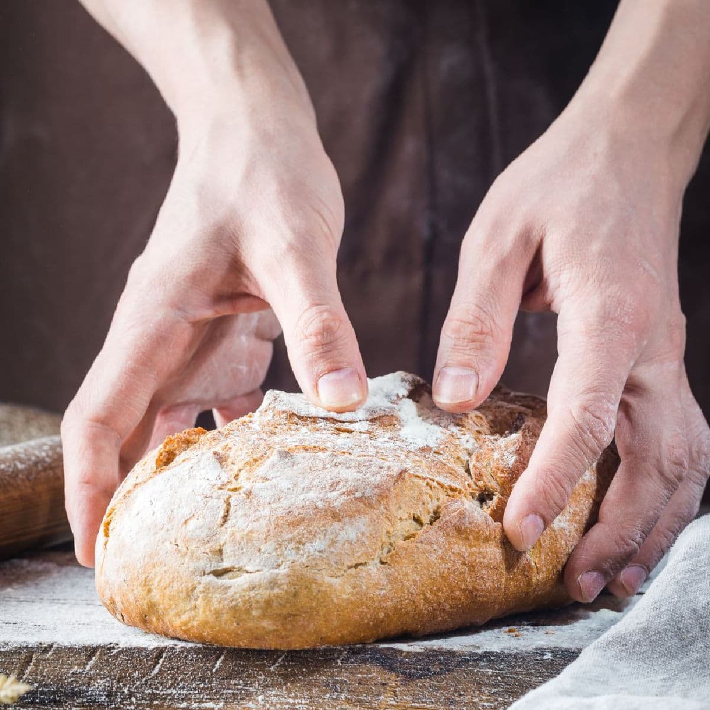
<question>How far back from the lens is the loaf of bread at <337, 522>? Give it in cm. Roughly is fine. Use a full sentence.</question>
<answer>The loaf of bread at <337, 522> appears at a camera distance of 51 cm.</answer>
